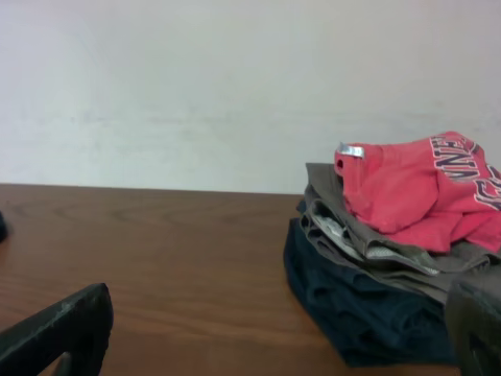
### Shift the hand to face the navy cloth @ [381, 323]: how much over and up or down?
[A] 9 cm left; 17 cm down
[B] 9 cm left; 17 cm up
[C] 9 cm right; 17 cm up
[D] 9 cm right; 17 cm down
D

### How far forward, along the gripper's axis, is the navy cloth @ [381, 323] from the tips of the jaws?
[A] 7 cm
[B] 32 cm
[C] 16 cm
C

